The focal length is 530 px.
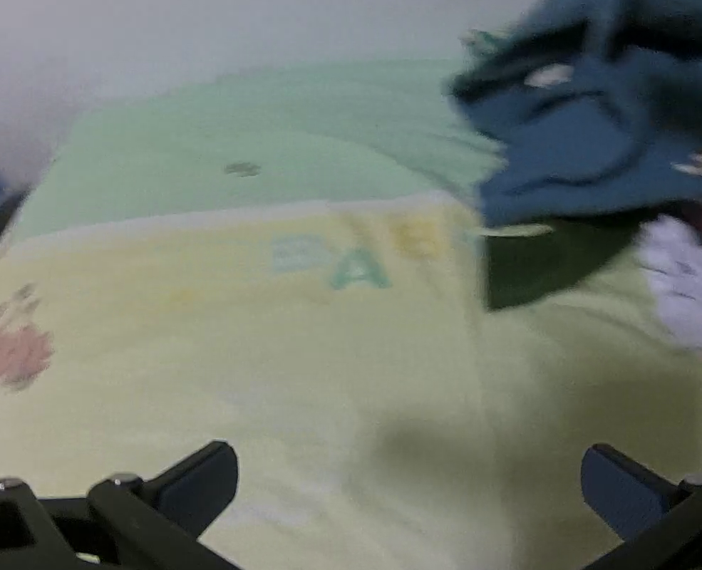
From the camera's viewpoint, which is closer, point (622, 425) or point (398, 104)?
point (622, 425)

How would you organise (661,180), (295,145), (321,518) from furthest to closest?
(295,145) → (661,180) → (321,518)

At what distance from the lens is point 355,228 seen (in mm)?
364

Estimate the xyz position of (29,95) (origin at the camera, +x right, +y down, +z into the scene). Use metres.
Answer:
(-0.420, -0.246, 0.564)

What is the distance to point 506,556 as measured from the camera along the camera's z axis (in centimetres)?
21.0

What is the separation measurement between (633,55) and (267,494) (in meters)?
0.337

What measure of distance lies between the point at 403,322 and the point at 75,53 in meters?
0.518

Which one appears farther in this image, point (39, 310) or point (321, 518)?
point (39, 310)

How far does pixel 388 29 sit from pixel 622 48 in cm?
27.9

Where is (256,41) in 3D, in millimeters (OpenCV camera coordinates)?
(-106, -261, 525)

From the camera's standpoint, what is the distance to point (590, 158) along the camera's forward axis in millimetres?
292

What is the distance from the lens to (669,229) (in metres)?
0.289

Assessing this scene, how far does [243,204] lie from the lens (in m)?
0.394

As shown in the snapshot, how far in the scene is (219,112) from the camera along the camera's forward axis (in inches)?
19.35

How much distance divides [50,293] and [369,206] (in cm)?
24.8

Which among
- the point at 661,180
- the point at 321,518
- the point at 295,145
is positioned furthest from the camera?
the point at 295,145

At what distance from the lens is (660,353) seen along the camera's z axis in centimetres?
26.9

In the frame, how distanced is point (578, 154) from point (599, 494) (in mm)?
237

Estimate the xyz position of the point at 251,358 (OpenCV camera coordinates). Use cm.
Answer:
(-5.8, 4.2, 30.1)

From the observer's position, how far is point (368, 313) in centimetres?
31.4

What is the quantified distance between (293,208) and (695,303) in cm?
28.0

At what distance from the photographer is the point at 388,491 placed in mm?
238

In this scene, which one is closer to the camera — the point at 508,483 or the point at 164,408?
the point at 508,483
